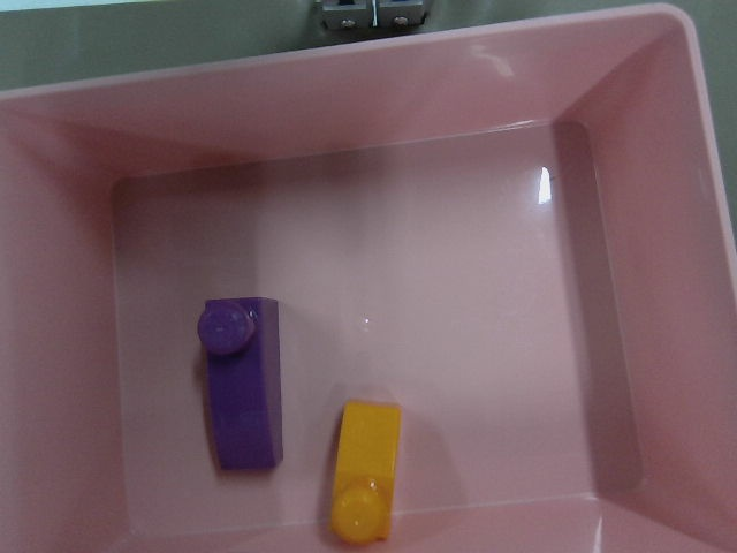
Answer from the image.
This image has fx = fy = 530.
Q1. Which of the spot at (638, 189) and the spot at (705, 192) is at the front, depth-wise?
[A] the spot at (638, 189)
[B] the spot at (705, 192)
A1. B

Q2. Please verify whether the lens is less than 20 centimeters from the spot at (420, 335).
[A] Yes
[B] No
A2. B

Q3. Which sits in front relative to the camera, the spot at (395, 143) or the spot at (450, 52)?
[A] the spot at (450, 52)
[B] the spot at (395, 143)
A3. A

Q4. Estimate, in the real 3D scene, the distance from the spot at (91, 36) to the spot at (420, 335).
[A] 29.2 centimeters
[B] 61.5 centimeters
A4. A

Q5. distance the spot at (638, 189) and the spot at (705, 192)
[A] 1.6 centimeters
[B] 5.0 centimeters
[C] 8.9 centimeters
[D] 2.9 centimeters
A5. B

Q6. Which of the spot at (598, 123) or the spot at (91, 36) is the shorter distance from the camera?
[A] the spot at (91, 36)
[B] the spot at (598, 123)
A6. B

